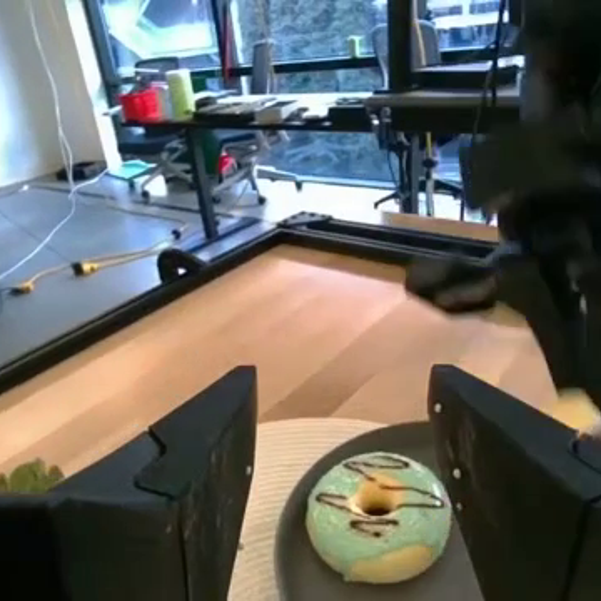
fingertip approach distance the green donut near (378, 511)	15.7 cm
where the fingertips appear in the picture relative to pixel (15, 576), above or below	above
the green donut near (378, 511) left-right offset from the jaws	right 4.0 cm
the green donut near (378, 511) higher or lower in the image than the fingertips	lower
